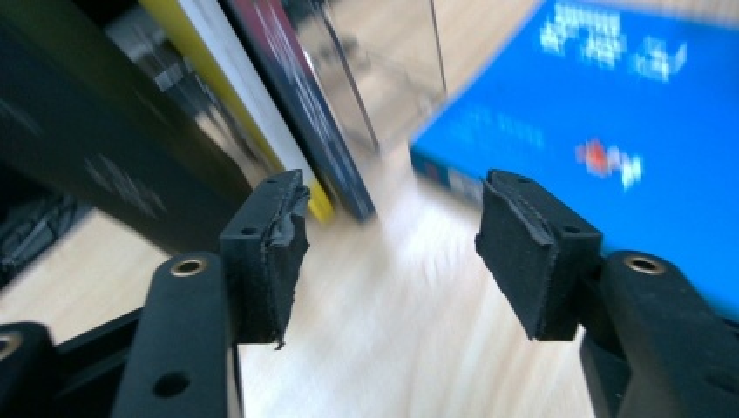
Estimate the camera's range to the point at [258, 260]. (Unit: cm)
Answer: about 7.6 cm
From this vantage point, how far off is the blue book seen at [610, 131], in cm?
Answer: about 22.0 cm
Is the point at [135, 180] further away from the camera than the point at [422, 234]?
Answer: no
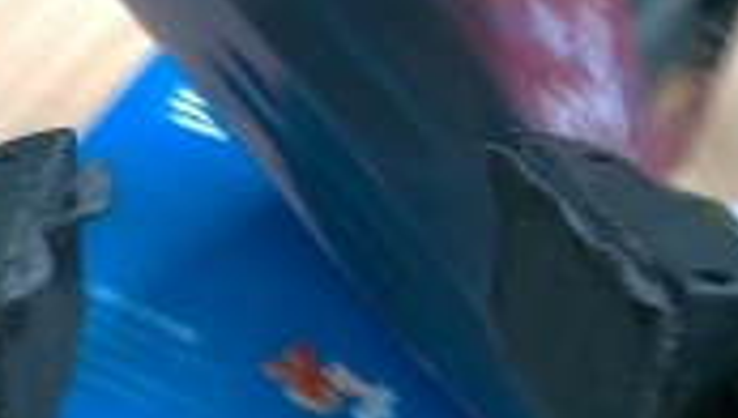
Estimate the camera's range to the point at [624, 356]. (Unit: cm)
Answer: about 8.6 cm
From this vantage point, how far off is the point at [172, 411], in cm?
Answer: about 22.1 cm
Is the point at [232, 249] further away from the camera than the point at [53, 236]?
Answer: yes
